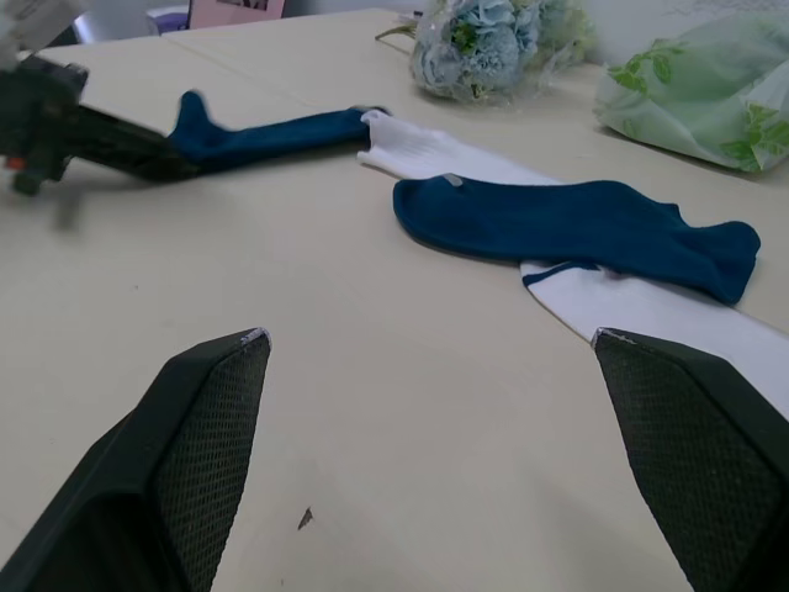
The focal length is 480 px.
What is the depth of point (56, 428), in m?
0.16
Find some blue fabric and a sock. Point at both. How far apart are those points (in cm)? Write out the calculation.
Blue fabric: pixel (600, 222), depth ≈ 27.9 cm
Sock: pixel (587, 299), depth ≈ 23.8 cm
Gap in the image plane ≈ 5.0 cm
Depth gap = 27.9 - 23.8 = 4.1 cm
Distance = √(gap in the image plane² + depth gap²) = √(5.0² + 4.1²) = 6.5 cm
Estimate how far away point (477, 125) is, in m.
0.42
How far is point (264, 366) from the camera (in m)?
0.10
